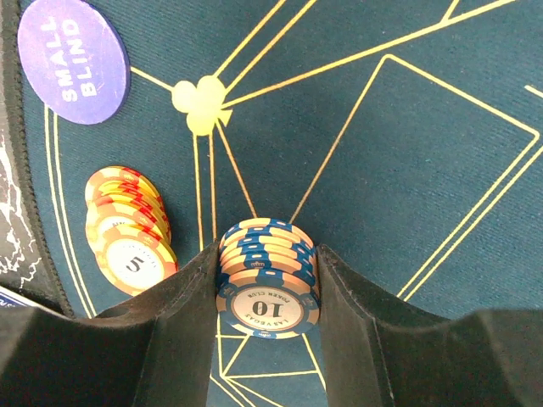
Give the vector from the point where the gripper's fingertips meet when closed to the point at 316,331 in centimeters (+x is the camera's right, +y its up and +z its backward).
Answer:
(2.4, -4.4, -2.0)

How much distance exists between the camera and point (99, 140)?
148 millimetres

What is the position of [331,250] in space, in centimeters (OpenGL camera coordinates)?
(2.4, -1.8, -13.3)

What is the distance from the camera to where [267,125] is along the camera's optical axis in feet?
0.43

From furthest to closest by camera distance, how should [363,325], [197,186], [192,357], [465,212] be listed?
1. [197,186]
2. [465,212]
3. [192,357]
4. [363,325]

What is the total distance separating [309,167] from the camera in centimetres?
13.3

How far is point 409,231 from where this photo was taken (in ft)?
0.45

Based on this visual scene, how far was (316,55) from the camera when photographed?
0.381ft

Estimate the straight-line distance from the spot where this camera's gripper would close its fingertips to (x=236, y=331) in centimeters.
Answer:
6.0

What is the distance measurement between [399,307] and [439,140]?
69 mm

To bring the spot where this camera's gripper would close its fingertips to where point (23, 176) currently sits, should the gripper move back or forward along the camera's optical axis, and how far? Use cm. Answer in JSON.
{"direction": "forward", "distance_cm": 1.9}

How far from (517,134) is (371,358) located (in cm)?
9.5

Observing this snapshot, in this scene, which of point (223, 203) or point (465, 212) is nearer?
point (465, 212)

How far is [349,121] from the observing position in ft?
0.40

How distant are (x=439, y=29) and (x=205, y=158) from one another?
0.10m

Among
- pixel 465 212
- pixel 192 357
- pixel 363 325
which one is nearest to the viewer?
pixel 363 325

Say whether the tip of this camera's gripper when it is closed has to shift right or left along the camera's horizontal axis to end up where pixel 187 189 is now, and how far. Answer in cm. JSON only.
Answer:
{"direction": "left", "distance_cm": 3.7}

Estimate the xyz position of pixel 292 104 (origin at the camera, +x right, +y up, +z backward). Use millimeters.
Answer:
(8, 38, -125)

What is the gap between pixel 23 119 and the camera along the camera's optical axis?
0.15m

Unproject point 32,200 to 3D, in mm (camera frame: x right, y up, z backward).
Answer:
(-126, 3, -173)

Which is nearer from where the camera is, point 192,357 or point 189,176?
point 192,357

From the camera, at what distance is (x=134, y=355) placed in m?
0.06

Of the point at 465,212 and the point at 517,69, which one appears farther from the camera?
the point at 465,212

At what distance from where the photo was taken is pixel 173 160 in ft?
0.48

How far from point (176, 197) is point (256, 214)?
38mm

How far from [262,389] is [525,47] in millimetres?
204

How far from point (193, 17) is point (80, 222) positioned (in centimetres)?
11.7
